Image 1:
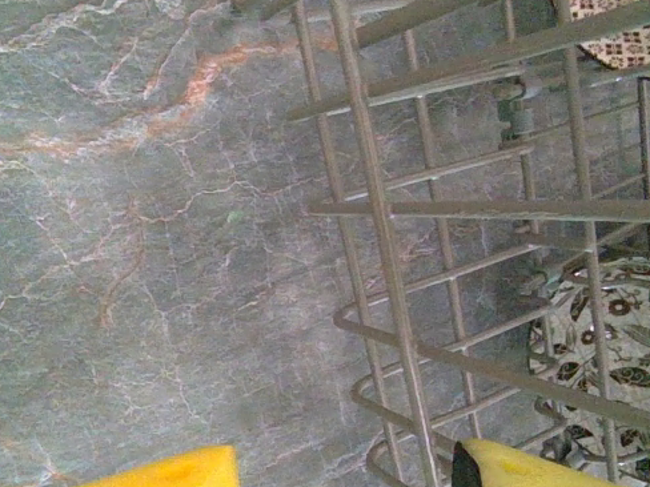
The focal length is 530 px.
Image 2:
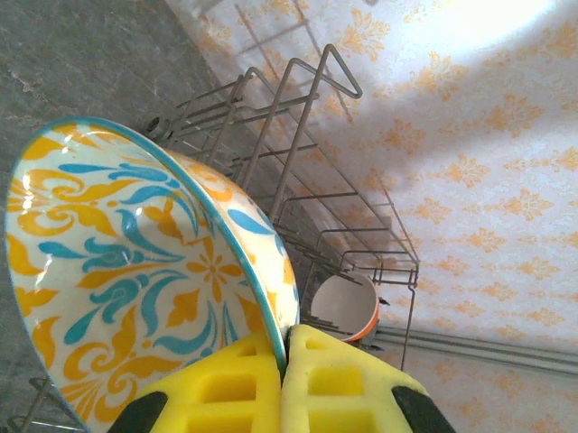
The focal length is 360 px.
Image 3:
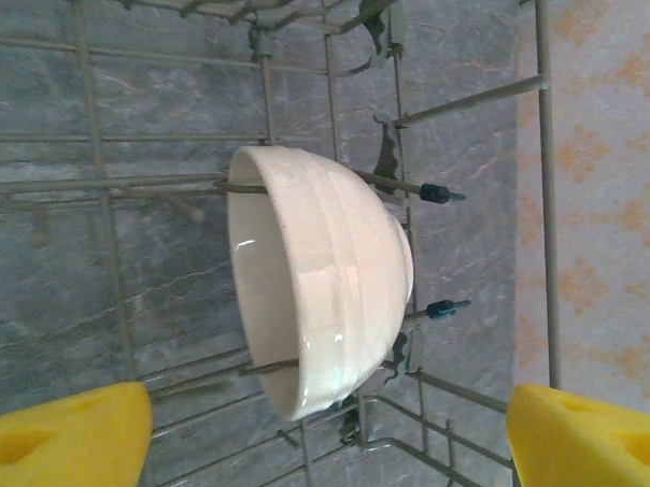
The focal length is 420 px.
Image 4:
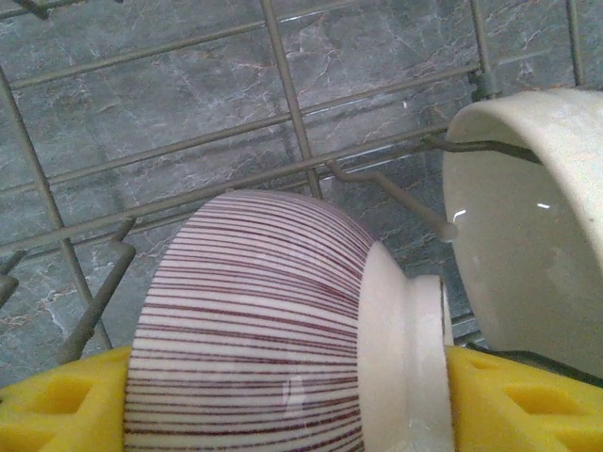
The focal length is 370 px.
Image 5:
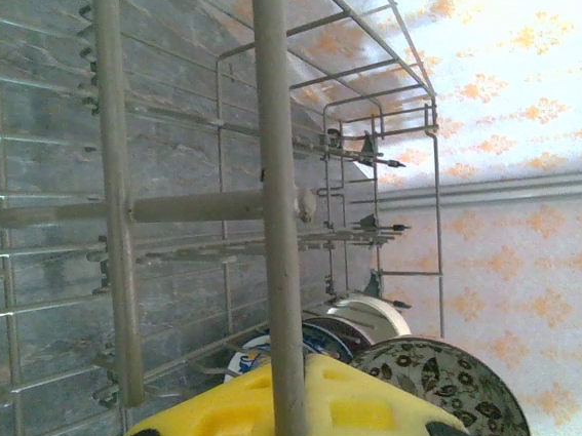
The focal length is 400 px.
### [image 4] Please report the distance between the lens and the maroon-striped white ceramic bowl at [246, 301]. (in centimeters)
The z-distance from the camera to the maroon-striped white ceramic bowl at [246, 301] is 7.7 centimetres.

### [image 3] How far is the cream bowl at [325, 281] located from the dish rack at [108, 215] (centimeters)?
The direct distance between the cream bowl at [325, 281] and the dish rack at [108, 215] works out to 14.9 centimetres.

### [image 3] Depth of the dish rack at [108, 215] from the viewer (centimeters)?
The camera depth at the dish rack at [108, 215] is 22.5 centimetres.

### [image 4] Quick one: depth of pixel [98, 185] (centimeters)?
The camera depth at pixel [98, 185] is 18.5 centimetres.

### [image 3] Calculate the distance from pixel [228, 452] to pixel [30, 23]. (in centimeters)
Going straight from pixel [228, 452] to pixel [30, 23] covers 26.0 centimetres.

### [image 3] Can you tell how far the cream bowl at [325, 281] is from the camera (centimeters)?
The camera sees the cream bowl at [325, 281] at a depth of 13.5 centimetres.

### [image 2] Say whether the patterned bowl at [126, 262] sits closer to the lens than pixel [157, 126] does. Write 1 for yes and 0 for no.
1

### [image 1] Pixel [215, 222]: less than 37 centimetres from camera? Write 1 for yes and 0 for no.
1

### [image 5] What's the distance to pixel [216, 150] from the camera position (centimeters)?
The camera depth at pixel [216, 150] is 40.4 centimetres.

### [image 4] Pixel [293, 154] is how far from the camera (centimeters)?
Seen from the camera, pixel [293, 154] lies at a depth of 19.5 centimetres.

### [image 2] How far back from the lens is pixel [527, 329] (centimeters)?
Pixel [527, 329] is at a depth of 67.9 centimetres.

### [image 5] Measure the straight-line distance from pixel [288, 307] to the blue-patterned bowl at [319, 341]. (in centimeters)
The estimated distance from the blue-patterned bowl at [319, 341] to pixel [288, 307] is 33.2 centimetres.

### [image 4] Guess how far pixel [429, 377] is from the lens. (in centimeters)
The distance from the camera to pixel [429, 377] is 7.9 centimetres.

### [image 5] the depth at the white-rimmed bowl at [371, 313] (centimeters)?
The distance between the lens and the white-rimmed bowl at [371, 313] is 46.2 centimetres.

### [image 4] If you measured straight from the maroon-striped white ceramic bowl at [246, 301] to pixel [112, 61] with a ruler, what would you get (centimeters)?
As the crow flies, the maroon-striped white ceramic bowl at [246, 301] to pixel [112, 61] is 16.1 centimetres.

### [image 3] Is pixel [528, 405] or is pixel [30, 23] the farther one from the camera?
Comparing pixel [30, 23] and pixel [528, 405], the more distant object is pixel [30, 23].

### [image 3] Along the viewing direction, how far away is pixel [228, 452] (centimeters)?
The image puts pixel [228, 452] at a depth of 26.4 centimetres.

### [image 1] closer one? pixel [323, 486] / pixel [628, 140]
In the comparison between pixel [323, 486] and pixel [628, 140], the closer to the camera is pixel [323, 486].

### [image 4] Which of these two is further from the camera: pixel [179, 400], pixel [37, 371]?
For pixel [179, 400] versus pixel [37, 371], the deeper object is pixel [37, 371].

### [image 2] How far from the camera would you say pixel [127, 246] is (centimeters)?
The distance between the lens and pixel [127, 246] is 15.2 centimetres.

